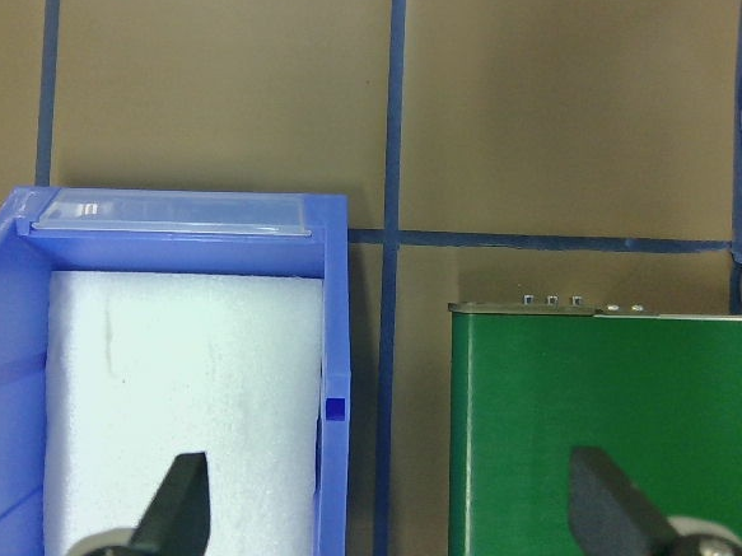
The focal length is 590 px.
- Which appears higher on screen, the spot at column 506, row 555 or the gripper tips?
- The gripper tips are higher in the photo.
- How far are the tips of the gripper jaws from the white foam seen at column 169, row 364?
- I estimate 0.242 meters.
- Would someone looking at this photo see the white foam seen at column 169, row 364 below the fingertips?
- No.
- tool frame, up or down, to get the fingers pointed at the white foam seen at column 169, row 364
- Move down.
